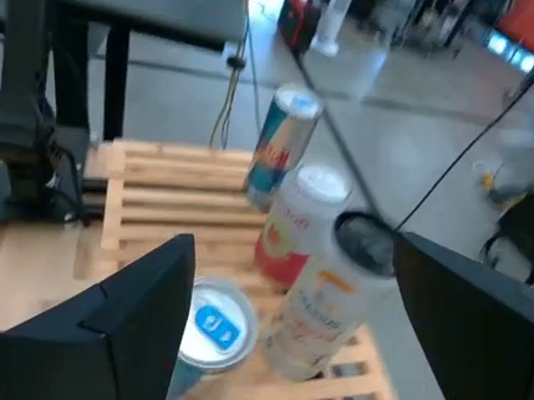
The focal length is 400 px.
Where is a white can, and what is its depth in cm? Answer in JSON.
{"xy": [345, 282], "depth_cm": 24.9}
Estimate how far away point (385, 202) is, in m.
2.232
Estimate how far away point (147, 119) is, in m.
2.133
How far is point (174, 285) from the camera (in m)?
0.086
